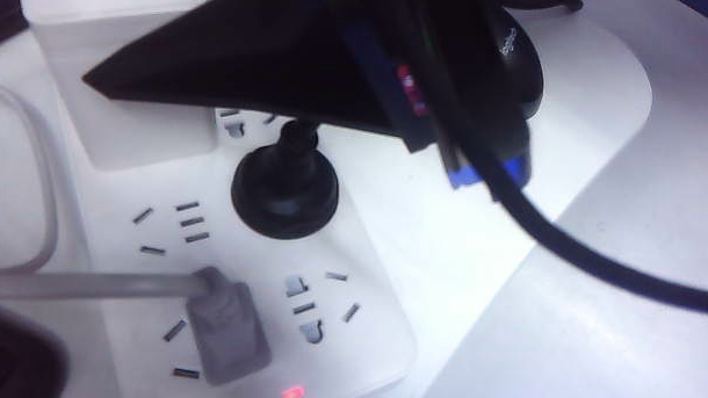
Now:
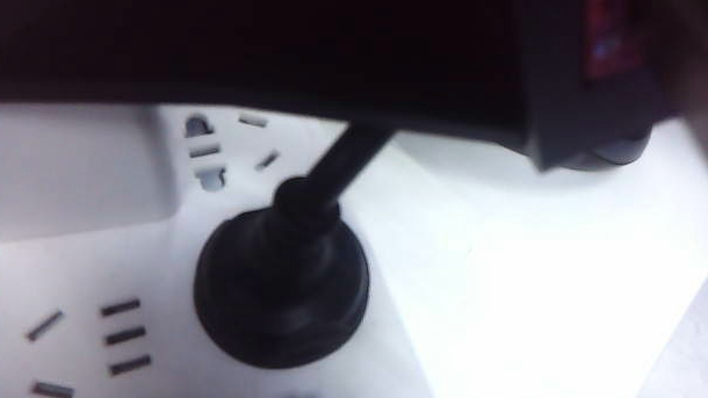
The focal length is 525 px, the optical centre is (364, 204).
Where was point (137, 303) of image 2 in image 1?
[197, 204]
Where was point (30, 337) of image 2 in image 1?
[135, 221]
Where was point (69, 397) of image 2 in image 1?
[162, 252]
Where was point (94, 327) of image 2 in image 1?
[172, 217]
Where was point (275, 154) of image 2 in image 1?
[278, 119]
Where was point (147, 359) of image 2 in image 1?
[207, 234]
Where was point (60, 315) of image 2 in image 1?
[151, 209]
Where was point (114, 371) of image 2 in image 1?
[187, 241]
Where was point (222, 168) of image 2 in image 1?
[241, 123]
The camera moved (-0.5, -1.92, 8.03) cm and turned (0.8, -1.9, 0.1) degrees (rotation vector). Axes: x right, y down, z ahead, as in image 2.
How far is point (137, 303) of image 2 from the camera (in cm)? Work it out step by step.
Same point in image 1: (197, 204)
Lens distortion: small
Without the rotation = (197, 204) rotated by (-0.8, 1.9, -0.1) degrees = (216, 212)
Disparity in y = 212 − 303 = -91 px
Pixels from centre = 212 − 204 = 8 px
Depth = (focal length × move down − pixels from centre × move ahead) / disparity = (525 × (-1.92) − 8 × 8.03) / (-91) = (-1008 − 64.24) / (-91) = -1072.24 / (-91) = 11.8 cm
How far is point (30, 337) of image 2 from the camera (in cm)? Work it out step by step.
Same point in image 1: (135, 221)
Lens distortion: small
Without the rotation = (135, 221) rotated by (-0.8, 1.9, -0.1) degrees = (155, 228)
Disparity in x = 155 − 30 = 125 px
Pixels from centre = 155 − 364 = -209 px
Depth = (focal length × move right − pixels from centre × move ahead) / disparity = (525 × (-0.5) − (-209) × 8.03) / 125 = (-262.5 − (-1678.27)) / 125 = 1415.77 / 125 = 11.3 cm
